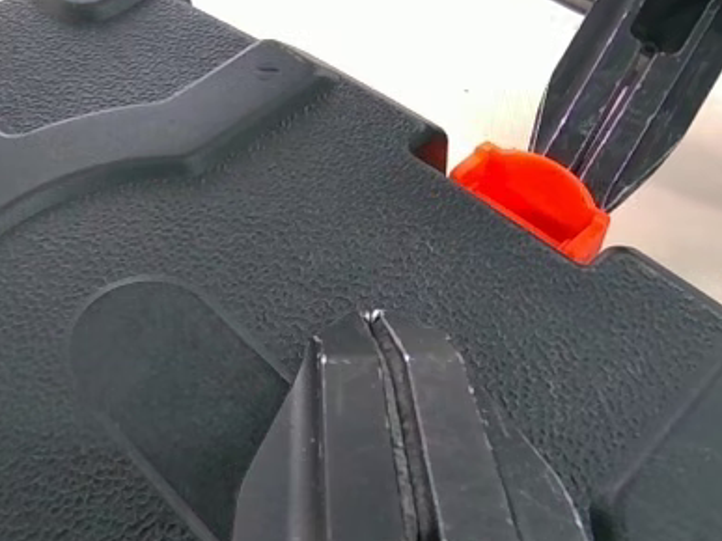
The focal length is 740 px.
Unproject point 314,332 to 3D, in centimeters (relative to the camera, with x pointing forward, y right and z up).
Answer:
(10.9, -0.7, -0.9)

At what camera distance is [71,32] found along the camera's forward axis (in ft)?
0.506

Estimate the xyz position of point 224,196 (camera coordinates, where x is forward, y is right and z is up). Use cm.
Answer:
(12.4, -2.3, 1.2)

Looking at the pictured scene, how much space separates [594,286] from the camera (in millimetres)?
118

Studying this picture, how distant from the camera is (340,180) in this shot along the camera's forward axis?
12.9cm

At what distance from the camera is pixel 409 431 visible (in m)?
0.068

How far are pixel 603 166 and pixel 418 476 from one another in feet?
0.348

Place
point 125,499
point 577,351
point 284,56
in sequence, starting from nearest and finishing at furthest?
point 125,499 < point 577,351 < point 284,56

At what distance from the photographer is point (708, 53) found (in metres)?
0.155

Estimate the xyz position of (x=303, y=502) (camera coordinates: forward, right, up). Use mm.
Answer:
(61, -5, -20)

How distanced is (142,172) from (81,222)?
14 millimetres

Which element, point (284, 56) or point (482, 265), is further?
point (284, 56)

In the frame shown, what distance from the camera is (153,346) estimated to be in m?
0.105

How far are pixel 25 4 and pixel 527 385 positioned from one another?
0.439ft

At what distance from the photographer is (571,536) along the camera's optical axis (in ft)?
0.205

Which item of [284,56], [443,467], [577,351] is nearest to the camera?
[443,467]

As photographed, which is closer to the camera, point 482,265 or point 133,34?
point 482,265

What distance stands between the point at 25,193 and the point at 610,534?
3.98 inches

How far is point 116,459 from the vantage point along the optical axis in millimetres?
93

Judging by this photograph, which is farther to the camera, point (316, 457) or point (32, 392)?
point (32, 392)

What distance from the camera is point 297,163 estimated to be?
5.16 inches

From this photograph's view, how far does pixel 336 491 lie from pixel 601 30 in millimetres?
128
